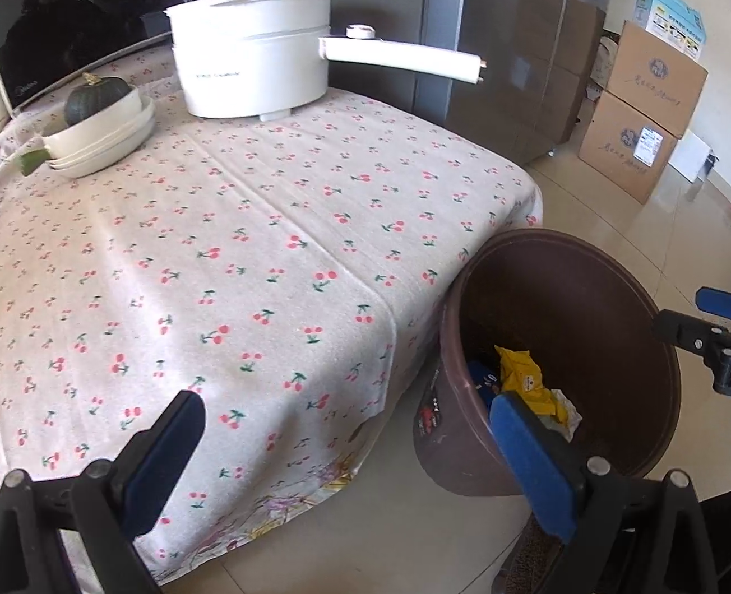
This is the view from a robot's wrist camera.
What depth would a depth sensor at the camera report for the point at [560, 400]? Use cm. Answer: Maybe 40.5 centimeters.
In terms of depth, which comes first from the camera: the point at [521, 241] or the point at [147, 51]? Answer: That would be the point at [521, 241].
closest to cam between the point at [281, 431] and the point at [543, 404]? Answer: The point at [281, 431], it seems.
